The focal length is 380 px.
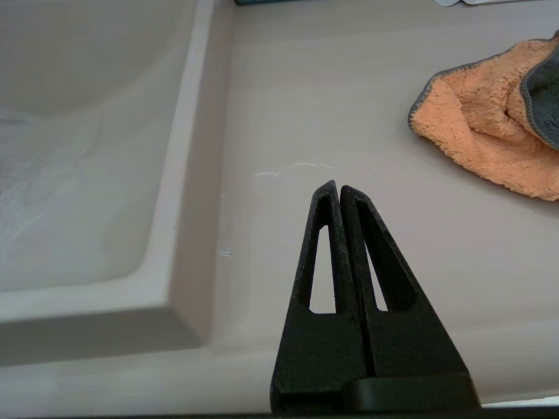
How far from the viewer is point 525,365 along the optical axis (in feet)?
0.612

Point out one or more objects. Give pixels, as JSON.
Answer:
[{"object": "orange-tan towel", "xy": [523, 134]}, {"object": "counter", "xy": [348, 117]}]

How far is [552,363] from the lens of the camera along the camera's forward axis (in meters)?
0.186

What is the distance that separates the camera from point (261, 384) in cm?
19.8

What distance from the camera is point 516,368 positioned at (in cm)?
18.7
